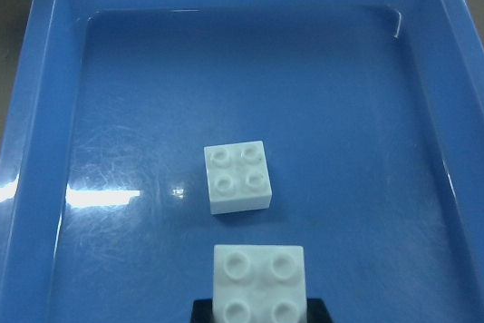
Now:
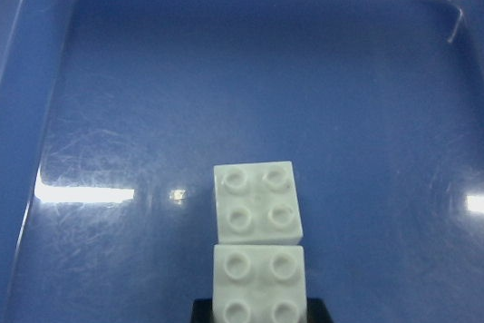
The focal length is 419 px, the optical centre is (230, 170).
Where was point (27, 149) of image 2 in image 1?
[61, 143]
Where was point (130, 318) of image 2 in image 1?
[147, 263]
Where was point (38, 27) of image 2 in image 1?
[62, 48]
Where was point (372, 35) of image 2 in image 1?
[328, 39]
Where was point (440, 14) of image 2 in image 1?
[384, 18]
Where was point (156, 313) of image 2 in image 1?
[166, 258]
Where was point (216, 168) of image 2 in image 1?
[205, 148]
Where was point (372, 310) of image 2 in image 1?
[327, 249]
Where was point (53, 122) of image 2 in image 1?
[79, 122]
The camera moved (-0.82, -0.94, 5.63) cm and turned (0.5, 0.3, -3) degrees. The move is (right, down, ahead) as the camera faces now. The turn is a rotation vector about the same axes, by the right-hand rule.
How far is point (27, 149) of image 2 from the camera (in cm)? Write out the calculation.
In image 1: (61, 143)
Lens distortion: small
With the camera's turn undone = (61, 143) rotated by (-0.5, -0.3, 3) degrees = (60, 138)
Parallax in x = 60 - 27 = 33 px
Pixels from centre = 60 - 230 = -170 px
Depth = (focal length * move right - pixels from centre * move ahead) / parallax = (419 * (-0.82) - (-170) * 5.63) / 33 = (-343.58 - (-957.1)) / 33 = 613.52 / 33 = 18.6 cm
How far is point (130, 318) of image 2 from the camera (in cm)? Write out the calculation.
In image 1: (147, 263)
Lens distortion: small
With the camera's turn undone = (147, 263) rotated by (-0.5, -0.3, 3) degrees = (140, 262)
Parallax in y = 262 - 318 = -56 px
Pixels from centre = 262 - 170 = 92 px
Depth = (focal length * move down - pixels from centre * move ahead) / parallax = (419 * (-0.94) - 92 * 5.63) / (-56) = (-393.86 - 517.96) / (-56) = -911.82 / (-56) = 16.3 cm
